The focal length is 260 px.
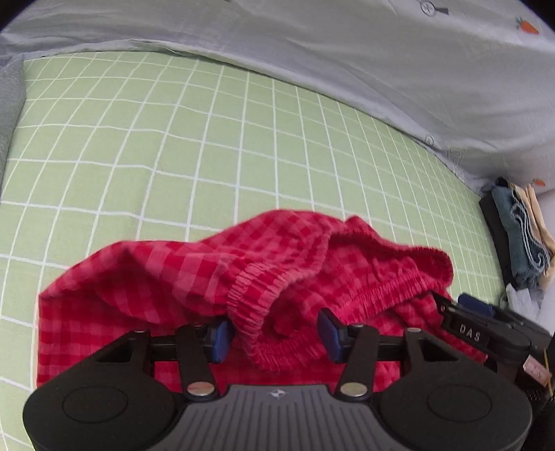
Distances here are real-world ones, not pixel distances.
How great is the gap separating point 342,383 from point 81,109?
1.039 ft

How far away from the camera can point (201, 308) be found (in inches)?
4.69

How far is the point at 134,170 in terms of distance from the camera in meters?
0.189

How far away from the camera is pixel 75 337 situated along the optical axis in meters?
0.118

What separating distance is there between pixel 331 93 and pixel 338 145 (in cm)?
12.5

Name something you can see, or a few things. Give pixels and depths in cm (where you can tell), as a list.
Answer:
- elastic waistband (257, 312)
- green grid sheet (173, 139): 21.5 cm

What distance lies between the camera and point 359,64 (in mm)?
325

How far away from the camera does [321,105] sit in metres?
0.338

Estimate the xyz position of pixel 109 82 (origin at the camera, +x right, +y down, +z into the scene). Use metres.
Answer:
(-0.199, -0.202, 0.208)

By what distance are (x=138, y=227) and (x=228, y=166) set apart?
0.100 metres

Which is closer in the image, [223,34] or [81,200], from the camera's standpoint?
[81,200]

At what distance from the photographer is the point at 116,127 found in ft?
0.637

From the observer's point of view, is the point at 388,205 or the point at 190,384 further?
the point at 388,205

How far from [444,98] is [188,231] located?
505 mm

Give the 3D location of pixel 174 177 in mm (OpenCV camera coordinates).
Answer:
(-87, -63, 202)

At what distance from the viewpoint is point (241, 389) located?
60mm

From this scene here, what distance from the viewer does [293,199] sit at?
0.244 meters

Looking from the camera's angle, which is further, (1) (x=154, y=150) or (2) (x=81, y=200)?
(1) (x=154, y=150)
